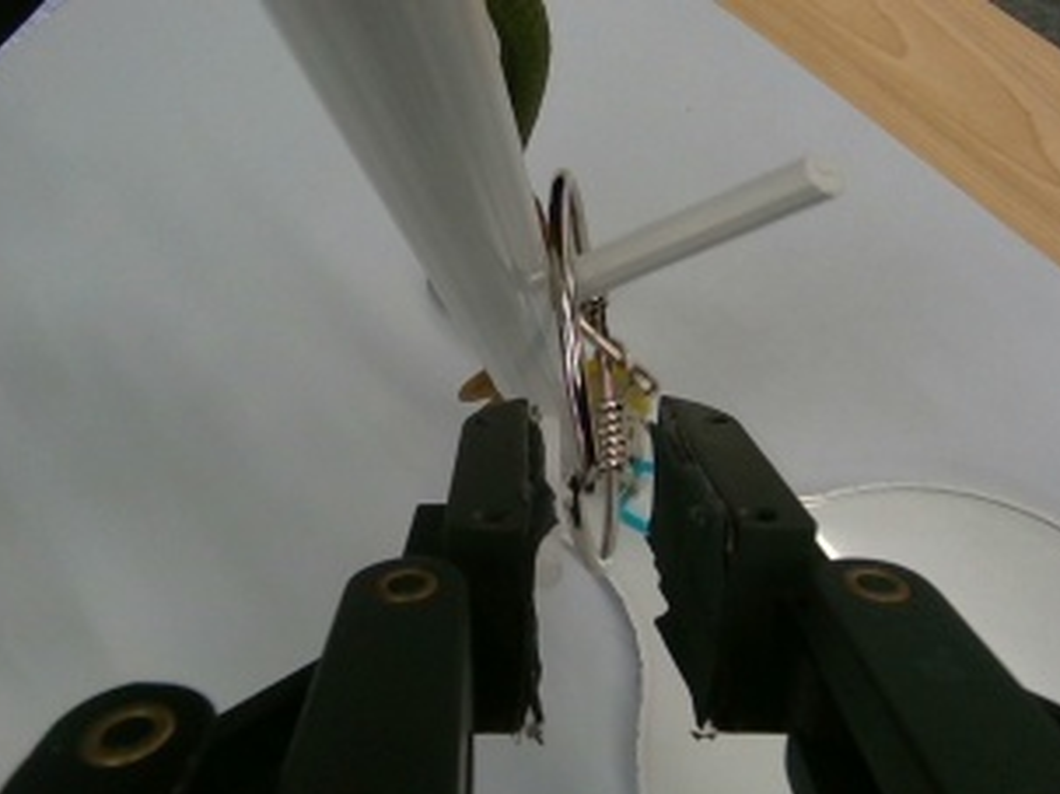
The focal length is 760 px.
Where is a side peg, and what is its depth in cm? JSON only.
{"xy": [718, 218], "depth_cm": 11.7}
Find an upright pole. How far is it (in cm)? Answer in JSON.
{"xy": [439, 159], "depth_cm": 8.8}
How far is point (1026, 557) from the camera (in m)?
0.232
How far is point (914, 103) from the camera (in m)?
0.307
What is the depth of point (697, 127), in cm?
29.6
